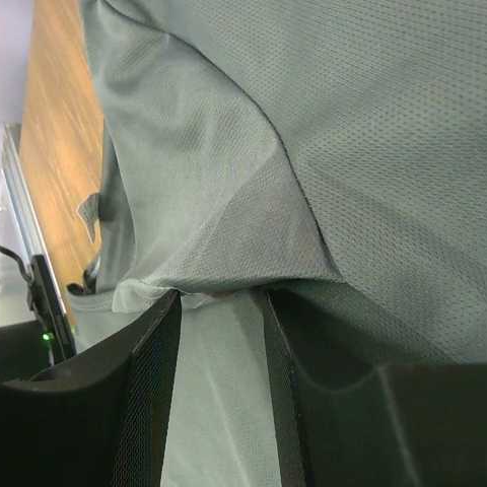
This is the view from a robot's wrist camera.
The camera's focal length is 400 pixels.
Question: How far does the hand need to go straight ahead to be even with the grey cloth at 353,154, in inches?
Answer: About 0.3in.

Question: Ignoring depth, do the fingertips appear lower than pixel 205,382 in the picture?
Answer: No.

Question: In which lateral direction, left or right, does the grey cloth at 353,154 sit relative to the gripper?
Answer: Right.

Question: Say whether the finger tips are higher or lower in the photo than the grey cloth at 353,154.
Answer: Lower.

